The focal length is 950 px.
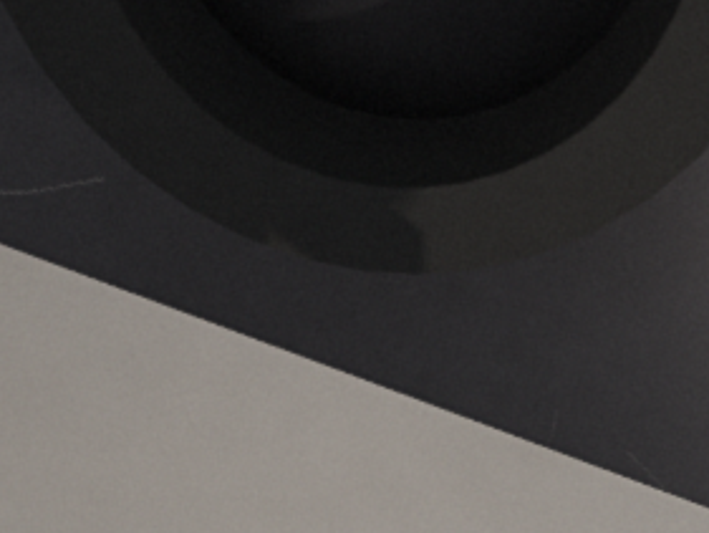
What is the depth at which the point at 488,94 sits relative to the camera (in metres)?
0.15

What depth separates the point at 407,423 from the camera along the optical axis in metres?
0.20

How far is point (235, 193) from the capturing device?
0.470 feet

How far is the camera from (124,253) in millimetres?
182

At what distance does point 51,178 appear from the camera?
17.5 cm

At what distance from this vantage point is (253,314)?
185 mm

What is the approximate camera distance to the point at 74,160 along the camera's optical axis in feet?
0.57

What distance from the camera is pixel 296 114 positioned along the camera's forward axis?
0.498ft

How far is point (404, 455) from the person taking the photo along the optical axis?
0.20 meters

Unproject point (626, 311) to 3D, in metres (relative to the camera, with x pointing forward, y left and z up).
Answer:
(0.173, -0.051, -0.008)
